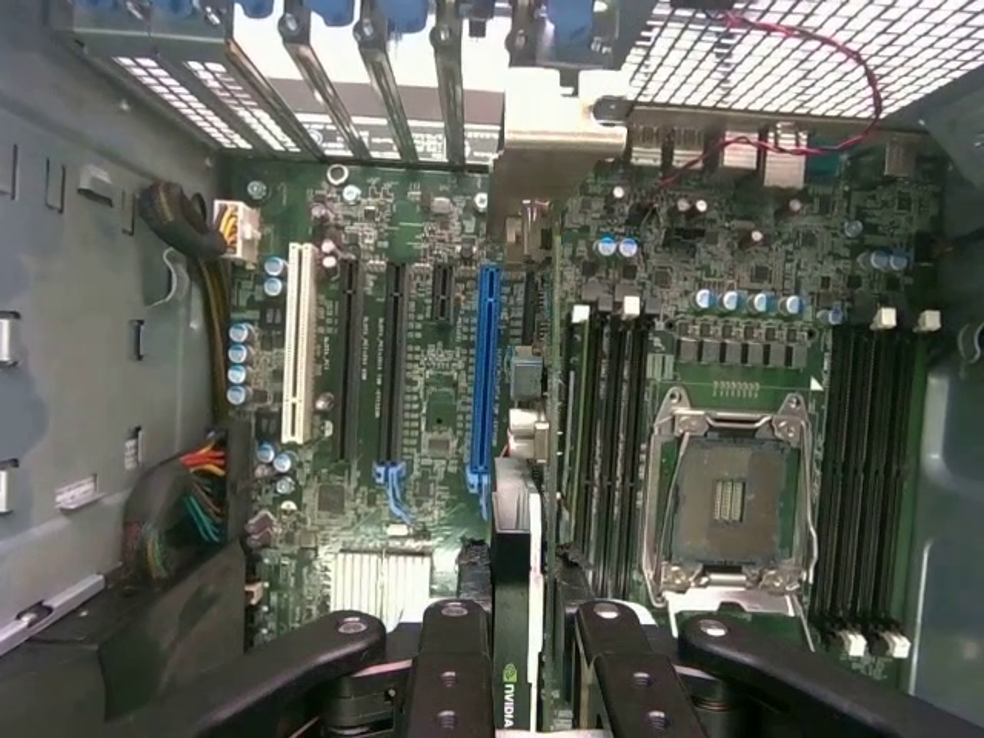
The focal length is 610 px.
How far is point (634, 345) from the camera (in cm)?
27.2
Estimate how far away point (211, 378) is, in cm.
26.9
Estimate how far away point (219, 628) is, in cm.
23.0
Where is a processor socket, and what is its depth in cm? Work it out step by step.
Pixel: (731, 492)
Endpoints: (644, 508), (811, 508)
Span in pixels = 811 - 644 = 167 px
True span ≈ 7.9 cm
Distance = focal length · true span / span in pixels = 610 · 7.9 / 167 = 28.9 cm
